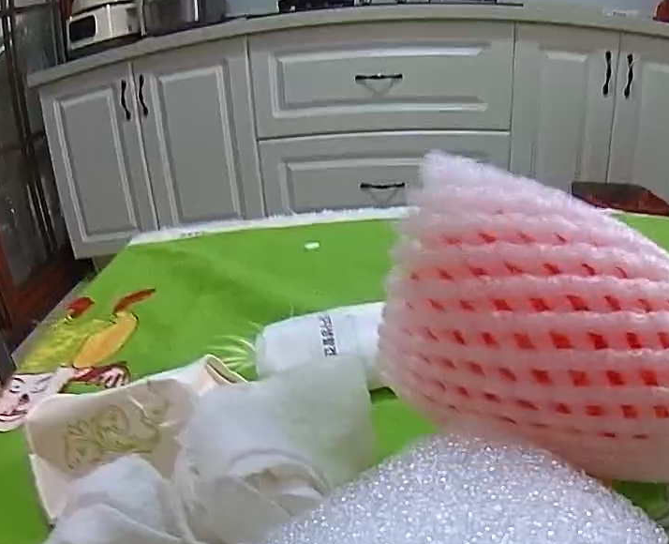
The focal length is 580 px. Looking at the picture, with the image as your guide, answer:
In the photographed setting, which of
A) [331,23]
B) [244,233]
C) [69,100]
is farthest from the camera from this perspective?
[69,100]

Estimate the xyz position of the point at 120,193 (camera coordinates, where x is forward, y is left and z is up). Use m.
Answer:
(1.850, 0.722, 0.287)

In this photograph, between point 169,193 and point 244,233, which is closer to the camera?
point 244,233

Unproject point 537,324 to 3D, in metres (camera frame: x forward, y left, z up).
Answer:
(0.111, -0.040, -0.010)

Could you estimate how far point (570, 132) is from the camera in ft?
5.035

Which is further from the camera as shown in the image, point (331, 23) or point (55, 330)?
point (331, 23)

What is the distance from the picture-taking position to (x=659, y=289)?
105 mm

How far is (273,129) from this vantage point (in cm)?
168.6

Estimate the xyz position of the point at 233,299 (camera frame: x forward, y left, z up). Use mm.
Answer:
(358, 63, -15)

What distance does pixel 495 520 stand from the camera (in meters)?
0.103

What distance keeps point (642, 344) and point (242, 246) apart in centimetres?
35.7

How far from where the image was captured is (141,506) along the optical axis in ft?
0.528

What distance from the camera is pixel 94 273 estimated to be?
2.096m

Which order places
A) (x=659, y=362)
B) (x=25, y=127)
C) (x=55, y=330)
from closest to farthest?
(x=659, y=362) < (x=55, y=330) < (x=25, y=127)

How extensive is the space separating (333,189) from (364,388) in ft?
5.200

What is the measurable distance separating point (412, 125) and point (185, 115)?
2.245 ft

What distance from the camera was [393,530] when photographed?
0.347 ft

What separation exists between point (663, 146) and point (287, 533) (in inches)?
68.05

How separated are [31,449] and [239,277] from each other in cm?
19.3

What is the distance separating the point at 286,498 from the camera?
0.145 m

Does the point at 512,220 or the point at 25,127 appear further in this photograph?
the point at 25,127

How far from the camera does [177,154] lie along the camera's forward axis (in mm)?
1761

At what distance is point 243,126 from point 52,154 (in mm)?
717
